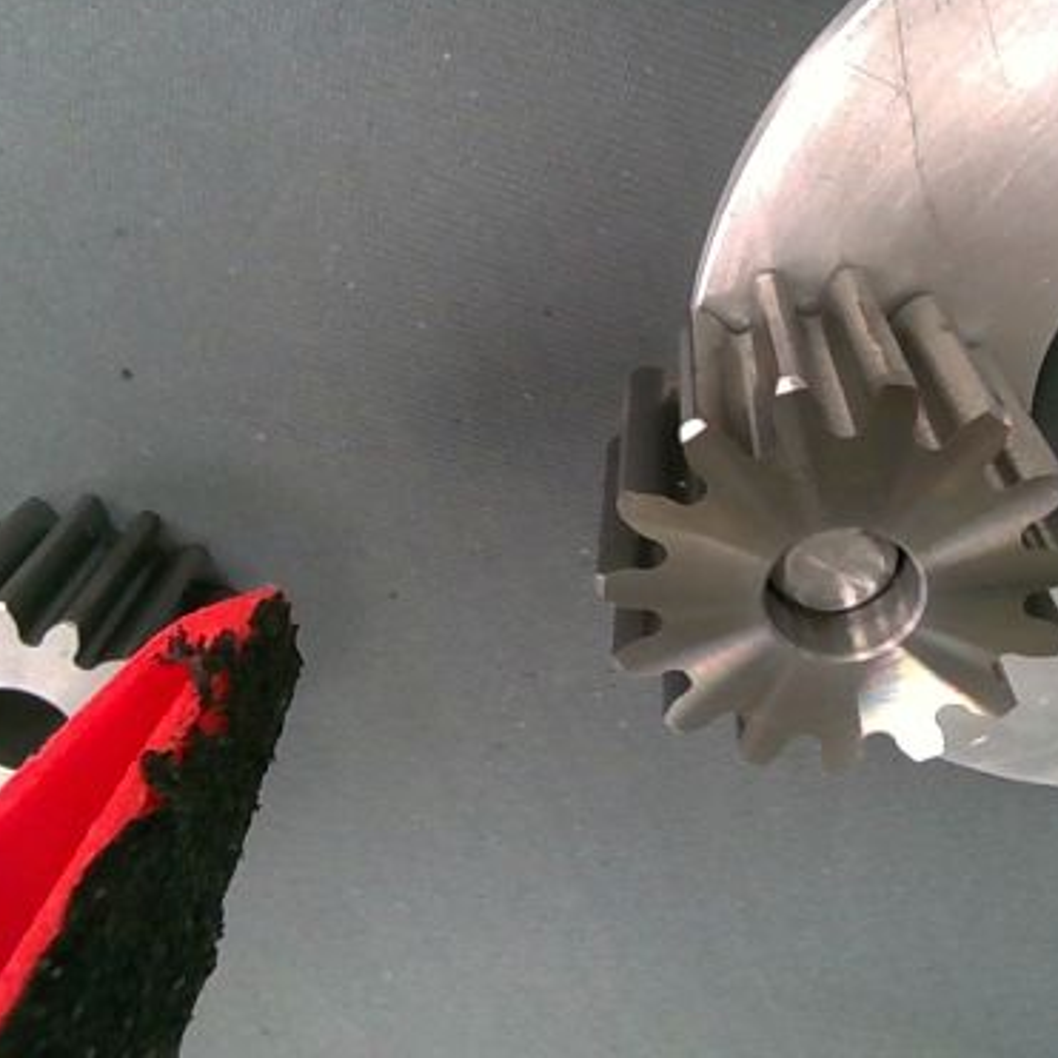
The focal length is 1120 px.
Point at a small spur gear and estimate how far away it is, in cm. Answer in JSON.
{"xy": [839, 531], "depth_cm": 11.5}
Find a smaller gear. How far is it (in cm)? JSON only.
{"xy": [21, 628], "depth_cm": 13.2}
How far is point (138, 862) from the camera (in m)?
0.07
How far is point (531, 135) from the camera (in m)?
0.13
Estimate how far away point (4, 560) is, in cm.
14.3
